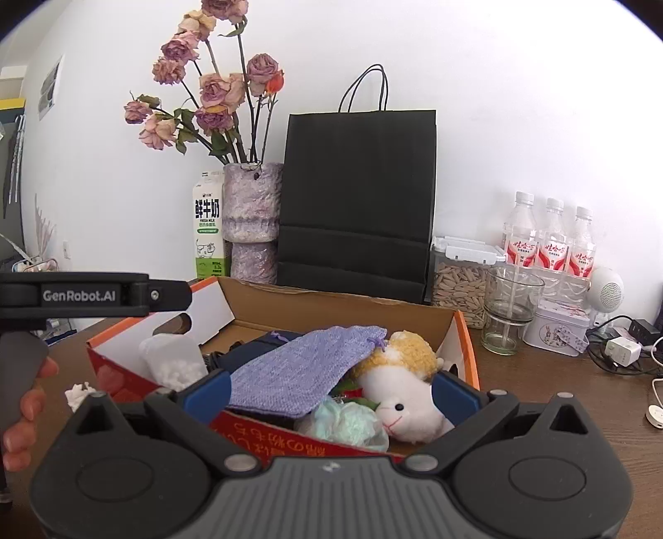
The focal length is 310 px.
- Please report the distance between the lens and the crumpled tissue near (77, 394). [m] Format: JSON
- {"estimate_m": 0.219}
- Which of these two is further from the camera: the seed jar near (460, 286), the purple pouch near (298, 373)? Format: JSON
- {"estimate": "seed jar"}
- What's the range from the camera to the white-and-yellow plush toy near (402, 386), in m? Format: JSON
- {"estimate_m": 0.239}
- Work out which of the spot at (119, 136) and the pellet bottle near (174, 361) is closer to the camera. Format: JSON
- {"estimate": "pellet bottle near (174, 361)"}
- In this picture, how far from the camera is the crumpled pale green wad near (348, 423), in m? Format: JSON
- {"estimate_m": 0.176}
